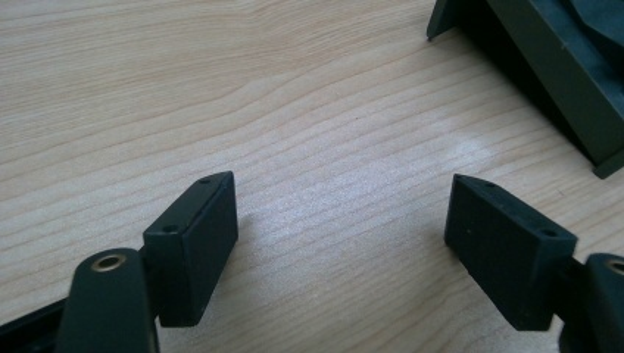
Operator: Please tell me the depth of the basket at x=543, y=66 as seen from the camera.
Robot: About 5 inches.
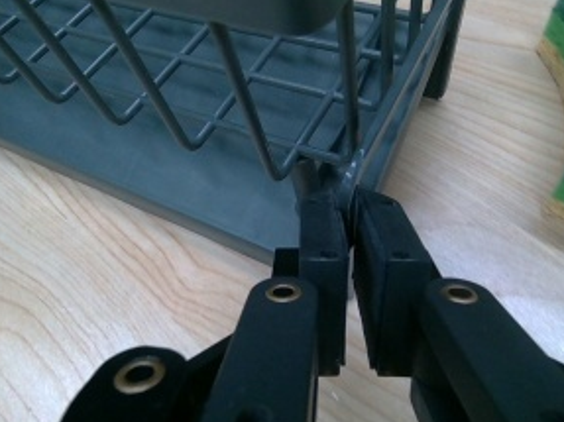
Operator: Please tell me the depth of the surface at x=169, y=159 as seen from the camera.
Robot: About 6 inches.
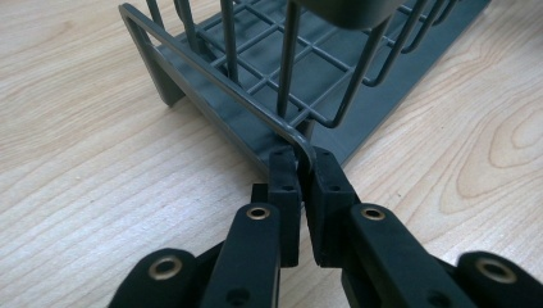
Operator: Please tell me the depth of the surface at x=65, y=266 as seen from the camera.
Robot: About 4 inches.
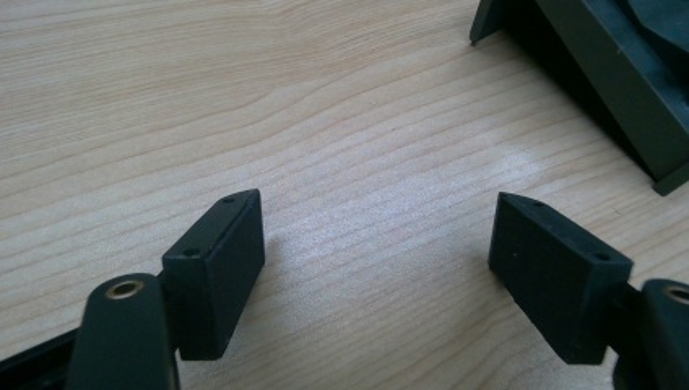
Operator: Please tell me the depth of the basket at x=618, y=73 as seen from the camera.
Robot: About 4 inches.
